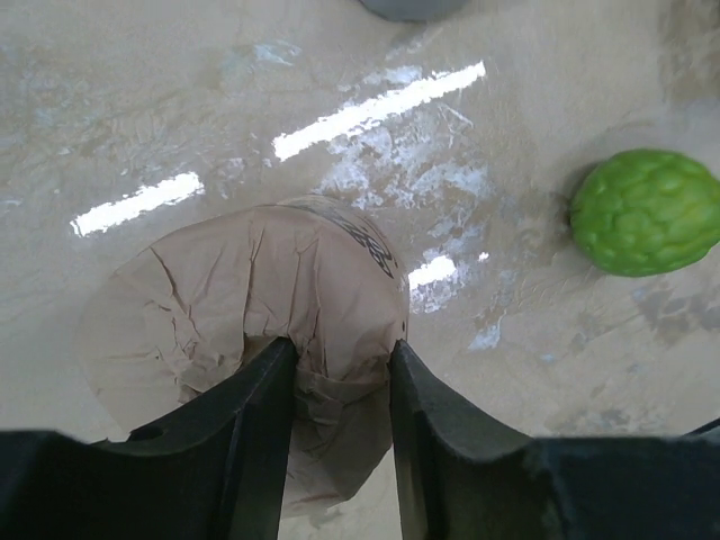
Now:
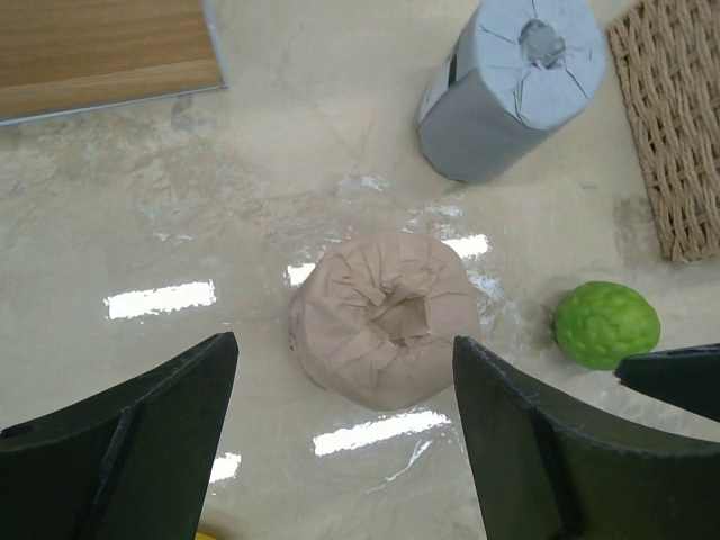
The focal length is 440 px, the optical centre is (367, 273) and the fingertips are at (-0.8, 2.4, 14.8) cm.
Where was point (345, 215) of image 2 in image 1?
[242, 117]
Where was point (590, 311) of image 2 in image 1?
[623, 204]
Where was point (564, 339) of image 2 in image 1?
[585, 245]
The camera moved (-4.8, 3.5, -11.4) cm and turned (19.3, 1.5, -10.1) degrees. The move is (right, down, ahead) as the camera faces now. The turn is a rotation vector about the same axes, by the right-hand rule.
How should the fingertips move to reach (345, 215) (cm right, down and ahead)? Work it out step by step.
Match in image 1: (242, 117)
Lens distortion: small
With the camera's turn undone = (242, 117) rotated by (-19.3, -1.5, 10.1) degrees = (253, 251)
Shift in x = 253 - 345 = -92 px
Pixels from centre = 253 - 367 = -114 px
Depth = (focal length * move right - pixels from centre * move ahead) / shift = (440 * (-4.8) - (-114) * (-11.4)) / (-92) = (-2112 - 1299.6) / (-92) = -3411.6 / (-92) = 37.1 cm
Right of the camera = (x - centre x) * depth / focal length = (345 - 367) * 37.1 / 440 = -1.9 cm
Down from the camera = (y - centre y) * depth / focal length = (215 - 273) * 37.1 / 440 = -4.9 cm
Offset = (right, down, depth) - fingertips = (-1.9, -4.9, 37.1) - (-0.8, 2.4, 14.8) = (-1.1, -7.3, 22.3) cm
Would closing now pinch that exact spot? no
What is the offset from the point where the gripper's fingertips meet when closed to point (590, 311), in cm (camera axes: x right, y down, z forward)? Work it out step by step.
Match in image 1: (623, 204)
Lens distortion: small
With the camera's turn undone = (623, 204) rotated by (-19.3, -1.5, 10.1) degrees = (608, 399)
Shift in y = 399 - 311 = 88 px
Pixels from centre = 399 - 273 = 126 px
Depth = (focal length * move down - pixels from centre * move ahead) / shift = (440 * 3.5 - 126 * (-11.4)) / 88 = (1540 - (-1436.4)) / 88 = 2976.4 / 88 = 33.8 cm
Right of the camera = (x - centre x) * depth / focal length = (590 - 367) * 33.8 / 440 = 17.1 cm
Down from the camera = (y - centre y) * depth / focal length = (311 - 273) * 33.8 / 440 = 2.9 cm
Offset = (right, down, depth) - fingertips = (17.1, 2.9, 33.8) - (-0.8, 2.4, 14.8) = (17.9, 0.5, 19.0) cm
Would closing now pinch that exact spot? no
